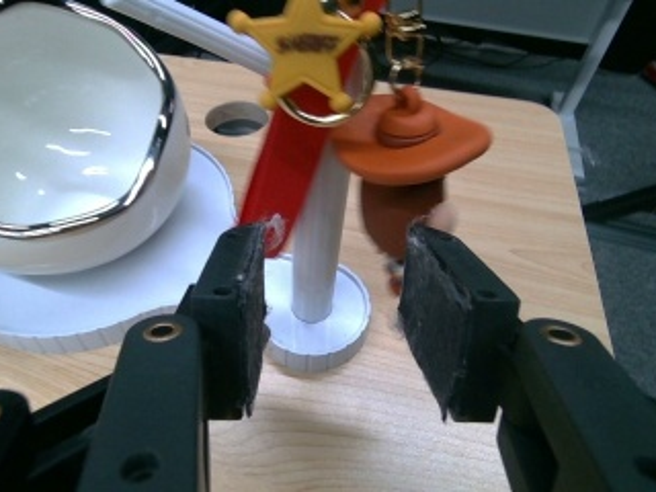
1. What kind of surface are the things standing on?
They are standing on a light wood-grain tabletop.
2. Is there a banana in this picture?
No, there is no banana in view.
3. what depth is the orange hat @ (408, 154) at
About 10.9 centimetres
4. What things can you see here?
I can see a shiny-rimmed white bowl, a white stand, a keychain with a yellow star, a red strap and a figure in an orange hat, and a dark gripper.
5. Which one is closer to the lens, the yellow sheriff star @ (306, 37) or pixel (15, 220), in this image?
The yellow sheriff star @ (306, 37)
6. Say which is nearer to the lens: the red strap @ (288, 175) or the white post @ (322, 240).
The red strap
